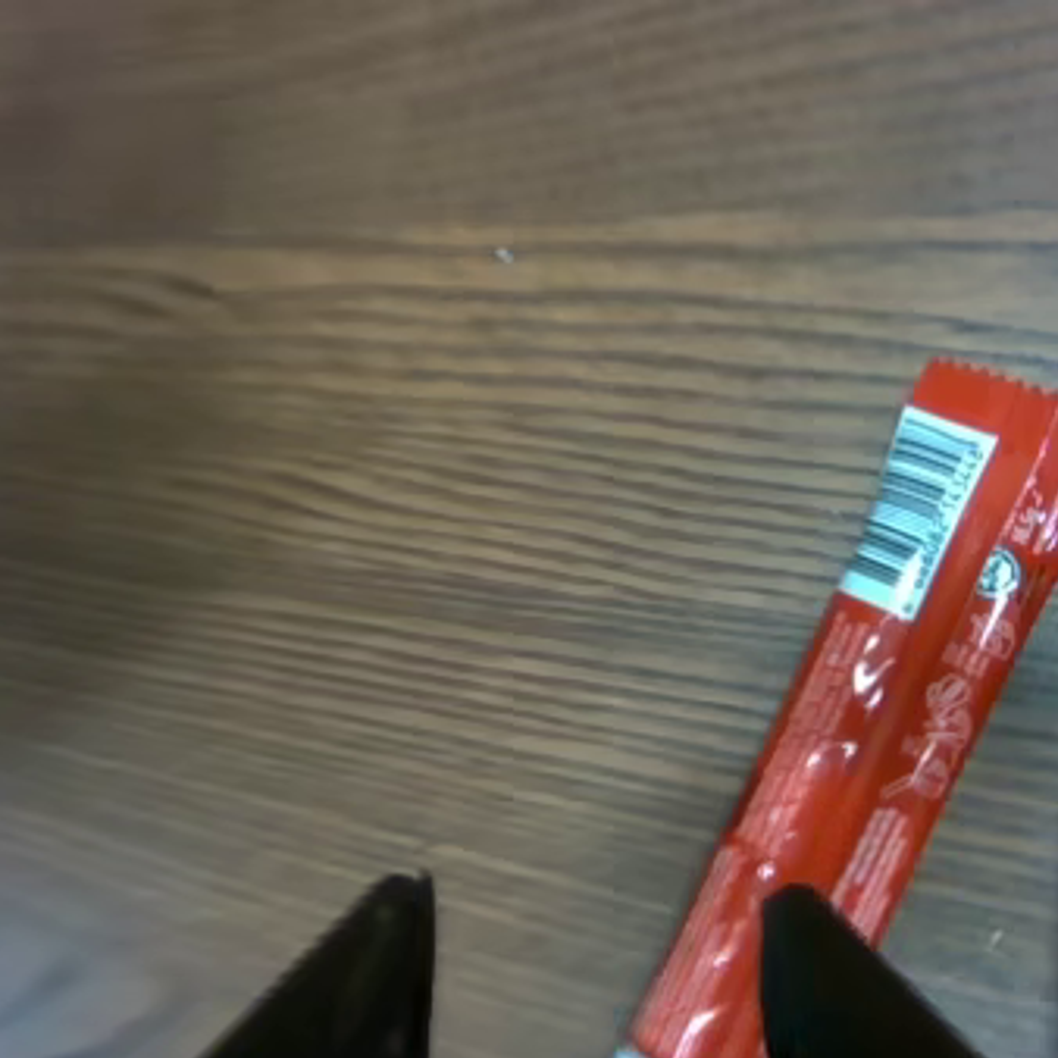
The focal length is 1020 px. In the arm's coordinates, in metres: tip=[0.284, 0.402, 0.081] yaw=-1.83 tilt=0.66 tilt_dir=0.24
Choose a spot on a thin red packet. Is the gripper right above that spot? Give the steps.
Thin red packet: pixel (1006, 452)
Going straight down, the gripper lands at: (768, 836)
Gap right in the image ≈ 0.039 m
Gap up in the image ≈ 0.061 m
Image right, in the arm's axes = (cos(yaw), sin(yaw)) = (cos(-1.83), sin(-1.83)) = (-0.256, -0.967)
Image up, in the arm's axes = (-sin(yaw), cos(yaw)) = (0.967, -0.256)
Move = gap right × image right + gap up × image up = 0.039 × (-0.256, -0.967) + 0.061 × (0.967, -0.256) = (0.049, -0.053) m
Target = tip + move = (0.284, 0.402) + (0.049, -0.053) = (0.333, 0.349) m
Distance to move = √(0.049² + (-0.053)²) = 0.072 m
Lined up (within 0.02 m)? 0.072 ≥ 0.02, so no
